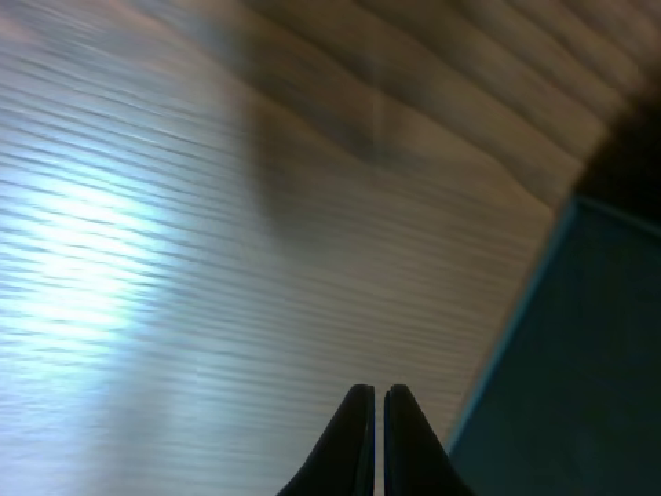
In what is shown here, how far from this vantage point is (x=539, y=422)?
160 millimetres

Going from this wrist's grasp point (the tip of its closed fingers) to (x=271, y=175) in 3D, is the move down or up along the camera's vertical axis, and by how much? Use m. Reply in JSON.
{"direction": "up", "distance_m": 0.055}

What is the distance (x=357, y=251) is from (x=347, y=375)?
52 millimetres

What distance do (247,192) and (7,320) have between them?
78 millimetres

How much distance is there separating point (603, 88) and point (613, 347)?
8.6cm

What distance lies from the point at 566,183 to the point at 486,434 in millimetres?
107

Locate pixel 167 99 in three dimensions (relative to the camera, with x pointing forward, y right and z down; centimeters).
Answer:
(12.0, -4.2, -3.8)

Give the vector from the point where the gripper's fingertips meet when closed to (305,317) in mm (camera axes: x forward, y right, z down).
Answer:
(60, -17, -10)

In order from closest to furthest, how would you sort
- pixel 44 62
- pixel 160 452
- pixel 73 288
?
pixel 44 62, pixel 73 288, pixel 160 452

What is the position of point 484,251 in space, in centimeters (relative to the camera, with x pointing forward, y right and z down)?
(15.7, 5.6, 0.1)

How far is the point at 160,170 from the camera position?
0.127 m

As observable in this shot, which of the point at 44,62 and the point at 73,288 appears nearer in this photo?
the point at 44,62

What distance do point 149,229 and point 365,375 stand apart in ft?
0.303

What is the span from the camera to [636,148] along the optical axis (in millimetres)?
151

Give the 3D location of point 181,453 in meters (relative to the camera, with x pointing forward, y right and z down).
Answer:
(0.170, -0.054, 0.076)

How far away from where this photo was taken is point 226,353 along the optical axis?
0.509ft

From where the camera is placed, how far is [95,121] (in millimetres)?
119

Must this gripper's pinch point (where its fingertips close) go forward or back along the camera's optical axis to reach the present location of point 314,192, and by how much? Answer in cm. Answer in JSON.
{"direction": "forward", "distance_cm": 4.2}

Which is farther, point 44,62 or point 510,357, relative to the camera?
point 510,357

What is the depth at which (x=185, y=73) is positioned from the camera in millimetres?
118

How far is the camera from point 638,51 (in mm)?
136

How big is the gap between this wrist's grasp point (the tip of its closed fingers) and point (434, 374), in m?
0.090

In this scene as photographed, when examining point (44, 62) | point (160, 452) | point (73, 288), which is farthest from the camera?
point (160, 452)

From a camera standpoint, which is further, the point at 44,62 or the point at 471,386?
the point at 471,386

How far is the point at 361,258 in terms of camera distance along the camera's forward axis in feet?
0.490

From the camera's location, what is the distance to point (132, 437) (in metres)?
0.163

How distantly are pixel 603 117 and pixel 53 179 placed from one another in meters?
0.169
